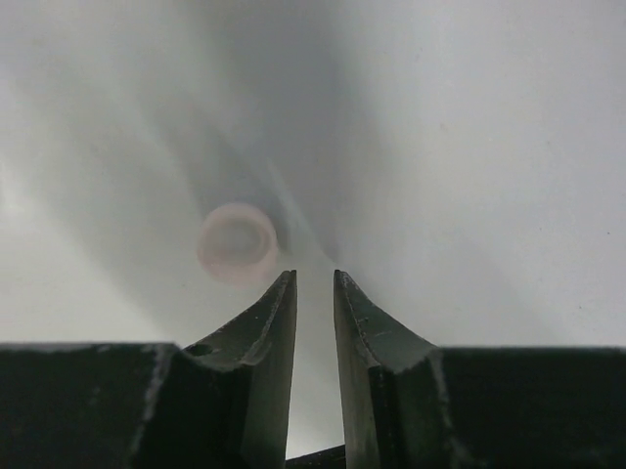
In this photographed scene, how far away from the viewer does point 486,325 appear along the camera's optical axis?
0.16 metres

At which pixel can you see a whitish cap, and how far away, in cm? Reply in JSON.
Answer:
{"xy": [238, 242], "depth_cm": 16.1}

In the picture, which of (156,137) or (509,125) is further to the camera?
(156,137)

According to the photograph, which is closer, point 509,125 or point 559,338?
point 509,125

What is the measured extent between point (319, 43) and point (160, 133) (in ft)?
0.23

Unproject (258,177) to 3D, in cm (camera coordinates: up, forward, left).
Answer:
(2.3, 14.8, 2.3)

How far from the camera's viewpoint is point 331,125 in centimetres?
13.5

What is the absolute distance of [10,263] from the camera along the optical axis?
193 mm

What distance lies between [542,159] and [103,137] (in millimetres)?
164

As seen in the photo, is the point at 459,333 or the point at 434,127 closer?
the point at 434,127

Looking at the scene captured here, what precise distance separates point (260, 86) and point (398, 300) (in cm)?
10.0

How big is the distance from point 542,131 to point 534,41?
0.03 meters

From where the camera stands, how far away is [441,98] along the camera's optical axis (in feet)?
0.41

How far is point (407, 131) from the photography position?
13.1 centimetres

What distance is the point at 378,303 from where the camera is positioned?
16.3 centimetres

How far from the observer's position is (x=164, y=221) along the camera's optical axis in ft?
0.54

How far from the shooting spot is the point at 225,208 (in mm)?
156

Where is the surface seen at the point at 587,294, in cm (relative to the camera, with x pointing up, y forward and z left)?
(-2.2, 14.5, -10.3)
